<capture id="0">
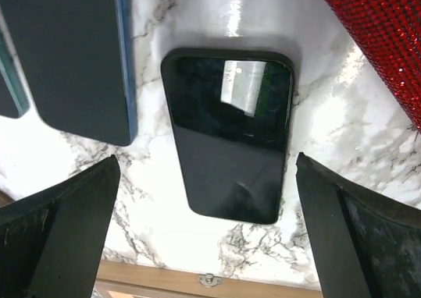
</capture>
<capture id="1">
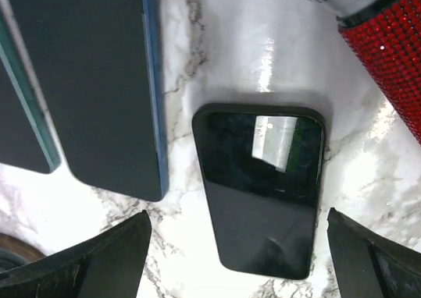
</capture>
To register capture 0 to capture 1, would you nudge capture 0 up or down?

Down.

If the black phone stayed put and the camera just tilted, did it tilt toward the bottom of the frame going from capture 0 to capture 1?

No.

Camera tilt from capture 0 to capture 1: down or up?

Up.

